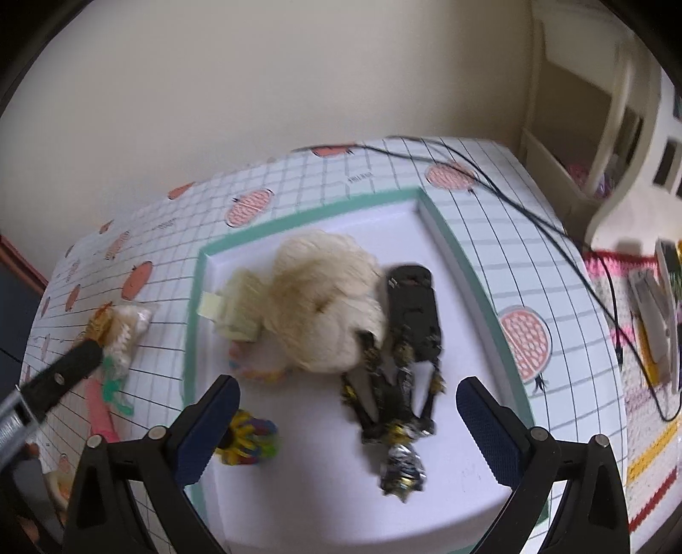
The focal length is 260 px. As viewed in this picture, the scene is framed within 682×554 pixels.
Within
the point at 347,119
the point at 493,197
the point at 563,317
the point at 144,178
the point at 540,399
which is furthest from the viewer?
the point at 144,178

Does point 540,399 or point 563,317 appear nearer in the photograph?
point 540,399

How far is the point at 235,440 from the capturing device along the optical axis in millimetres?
129

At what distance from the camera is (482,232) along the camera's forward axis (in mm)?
228

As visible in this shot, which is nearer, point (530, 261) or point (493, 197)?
point (530, 261)

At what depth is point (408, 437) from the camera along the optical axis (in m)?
0.125

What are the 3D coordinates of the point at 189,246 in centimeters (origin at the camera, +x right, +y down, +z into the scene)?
(-20.2, -7.0, 29.2)

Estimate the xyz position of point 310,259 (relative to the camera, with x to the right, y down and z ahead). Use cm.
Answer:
(-2.4, -2.8, 17.4)

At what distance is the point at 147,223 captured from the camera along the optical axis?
35.9cm

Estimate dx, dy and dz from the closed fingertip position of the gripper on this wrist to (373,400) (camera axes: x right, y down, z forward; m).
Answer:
(0.015, 0.020, 0.012)

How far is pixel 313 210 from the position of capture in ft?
0.773

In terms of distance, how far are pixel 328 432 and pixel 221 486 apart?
0.332 ft

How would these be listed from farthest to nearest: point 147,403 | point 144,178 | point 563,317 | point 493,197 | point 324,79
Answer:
point 144,178, point 324,79, point 493,197, point 147,403, point 563,317

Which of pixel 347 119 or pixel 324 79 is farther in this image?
pixel 347 119

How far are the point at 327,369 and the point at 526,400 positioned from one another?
0.417 ft

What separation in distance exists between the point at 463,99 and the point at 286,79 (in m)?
0.293

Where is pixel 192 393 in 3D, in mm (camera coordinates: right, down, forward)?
(-120, 73, 171)

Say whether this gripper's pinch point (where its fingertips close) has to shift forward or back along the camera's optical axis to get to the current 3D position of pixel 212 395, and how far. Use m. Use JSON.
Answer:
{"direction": "back", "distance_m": 0.047}

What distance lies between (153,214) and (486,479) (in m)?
0.581

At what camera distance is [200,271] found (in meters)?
0.228

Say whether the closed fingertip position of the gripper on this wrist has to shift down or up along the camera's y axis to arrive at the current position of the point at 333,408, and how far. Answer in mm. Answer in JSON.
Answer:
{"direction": "down", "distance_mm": 38}

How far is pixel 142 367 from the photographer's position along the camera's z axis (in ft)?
0.706

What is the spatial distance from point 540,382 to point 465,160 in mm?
284

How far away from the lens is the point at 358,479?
144 mm

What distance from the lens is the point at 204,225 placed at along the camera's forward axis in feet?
1.009

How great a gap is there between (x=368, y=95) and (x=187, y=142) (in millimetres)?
343

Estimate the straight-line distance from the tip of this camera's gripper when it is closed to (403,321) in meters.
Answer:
0.057
